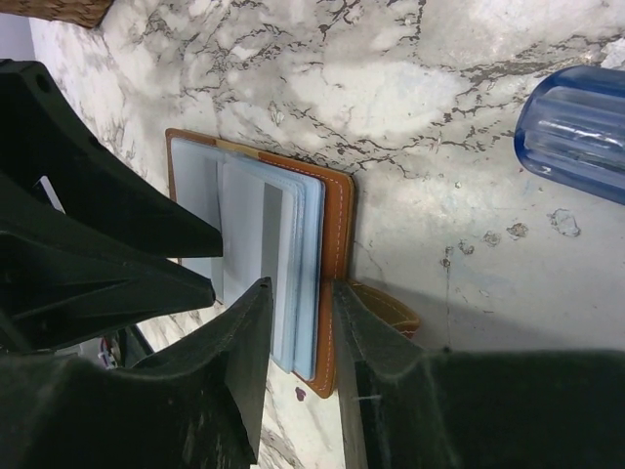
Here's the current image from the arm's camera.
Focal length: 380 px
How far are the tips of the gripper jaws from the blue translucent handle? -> ~101mm
